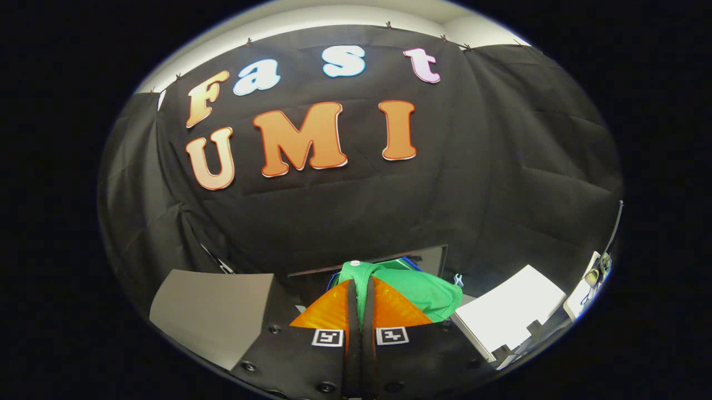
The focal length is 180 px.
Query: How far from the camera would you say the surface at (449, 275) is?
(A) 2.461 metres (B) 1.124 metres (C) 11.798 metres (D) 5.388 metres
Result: (B) 1.124 metres
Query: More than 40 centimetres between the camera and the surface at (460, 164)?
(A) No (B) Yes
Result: (B) Yes
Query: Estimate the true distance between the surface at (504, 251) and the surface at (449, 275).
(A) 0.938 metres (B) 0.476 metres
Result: (B) 0.476 metres
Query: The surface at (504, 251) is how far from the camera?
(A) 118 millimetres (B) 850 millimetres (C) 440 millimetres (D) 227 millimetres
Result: (B) 850 millimetres
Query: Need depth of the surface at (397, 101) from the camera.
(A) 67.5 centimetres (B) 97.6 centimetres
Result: (A) 67.5 centimetres
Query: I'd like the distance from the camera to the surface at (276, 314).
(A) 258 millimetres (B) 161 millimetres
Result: (A) 258 millimetres
